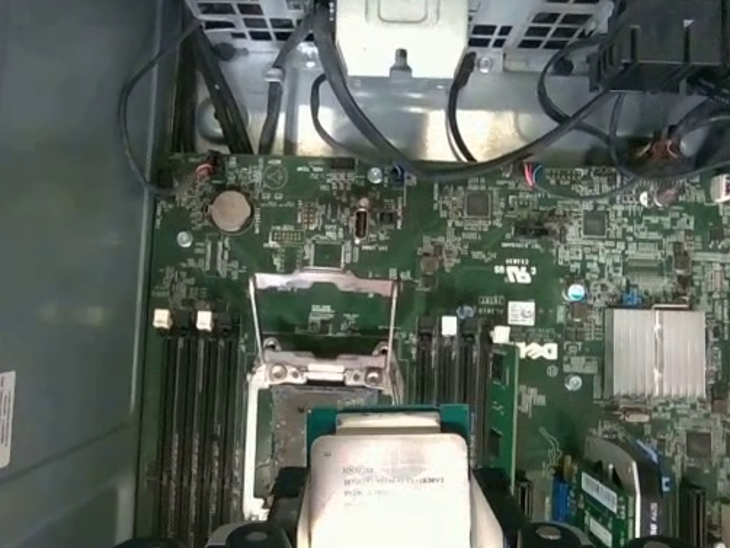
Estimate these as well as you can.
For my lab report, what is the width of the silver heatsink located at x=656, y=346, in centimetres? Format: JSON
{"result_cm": 4.6}
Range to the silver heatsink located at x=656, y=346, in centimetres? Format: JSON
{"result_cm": 27.1}
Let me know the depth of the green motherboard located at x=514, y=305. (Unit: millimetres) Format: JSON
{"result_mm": 284}
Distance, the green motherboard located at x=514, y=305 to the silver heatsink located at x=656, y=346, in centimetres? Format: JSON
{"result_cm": 6.8}
